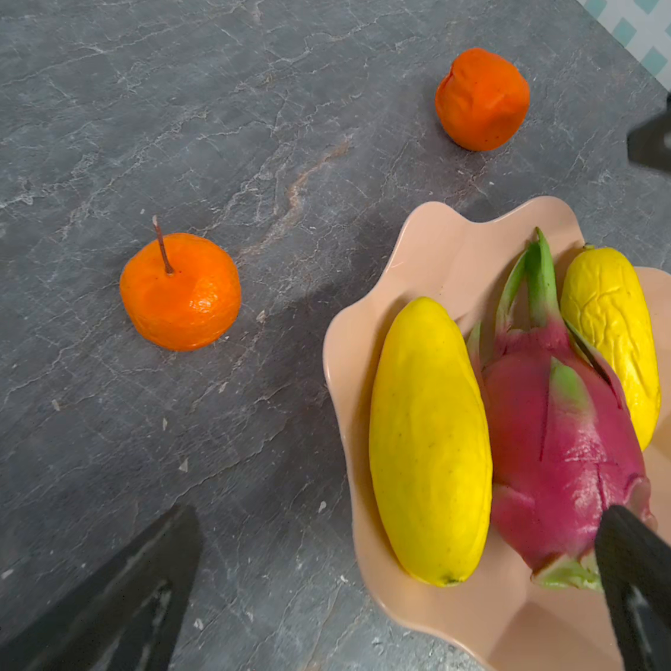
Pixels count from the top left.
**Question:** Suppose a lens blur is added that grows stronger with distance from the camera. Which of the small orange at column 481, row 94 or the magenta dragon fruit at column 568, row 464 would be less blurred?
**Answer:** The magenta dragon fruit

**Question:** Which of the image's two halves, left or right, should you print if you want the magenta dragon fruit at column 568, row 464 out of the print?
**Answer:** Left

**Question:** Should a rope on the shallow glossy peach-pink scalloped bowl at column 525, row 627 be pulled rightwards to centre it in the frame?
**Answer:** No

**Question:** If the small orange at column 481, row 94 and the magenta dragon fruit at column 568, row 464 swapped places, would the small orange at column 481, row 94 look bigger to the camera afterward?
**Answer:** Yes

